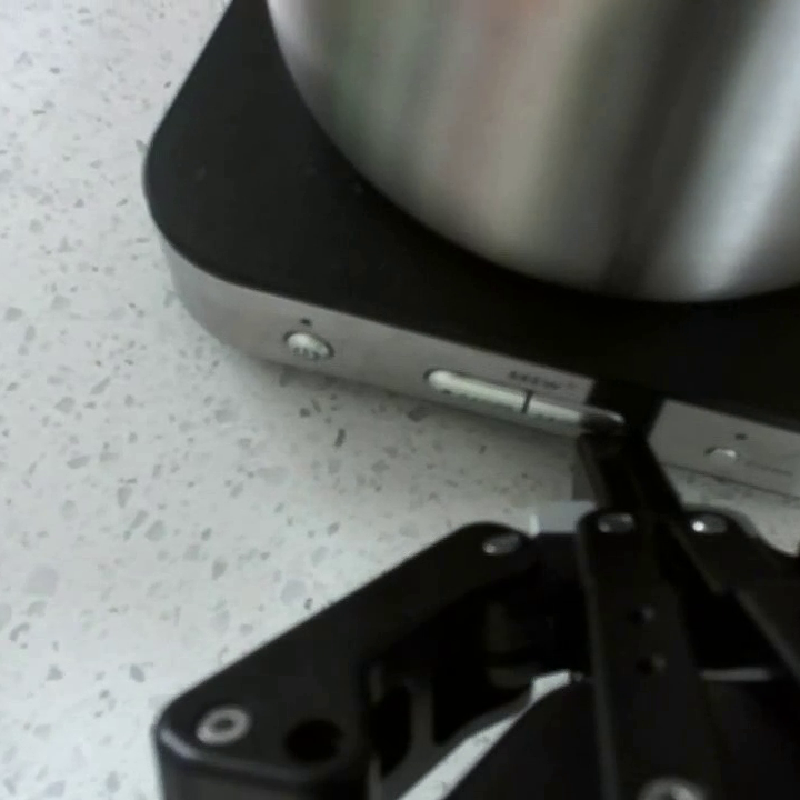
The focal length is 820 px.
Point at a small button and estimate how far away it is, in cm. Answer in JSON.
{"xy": [482, 392], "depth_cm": 16.4}
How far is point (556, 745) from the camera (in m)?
0.085
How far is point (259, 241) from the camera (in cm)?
15.5
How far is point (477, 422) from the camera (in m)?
0.184
